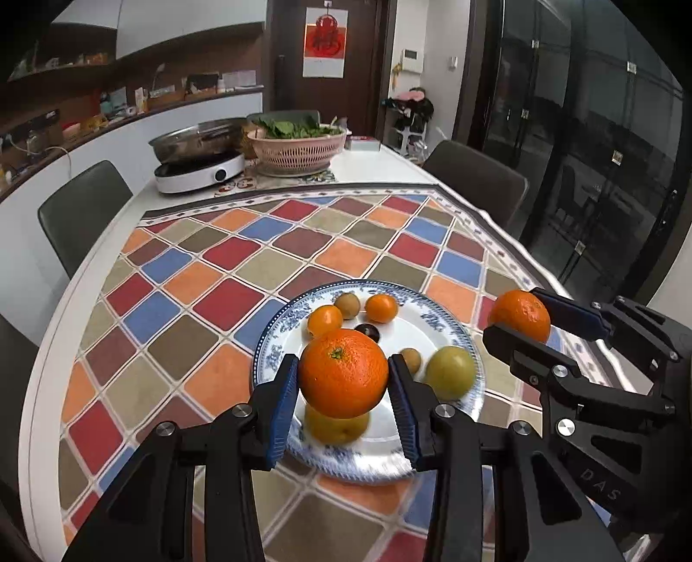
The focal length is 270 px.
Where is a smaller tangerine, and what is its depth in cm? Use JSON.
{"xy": [325, 319], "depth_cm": 24.8}
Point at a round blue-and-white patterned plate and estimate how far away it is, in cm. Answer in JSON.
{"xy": [424, 327], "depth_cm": 27.6}
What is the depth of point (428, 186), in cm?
61.7
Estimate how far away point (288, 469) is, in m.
0.170
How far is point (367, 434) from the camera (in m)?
0.193
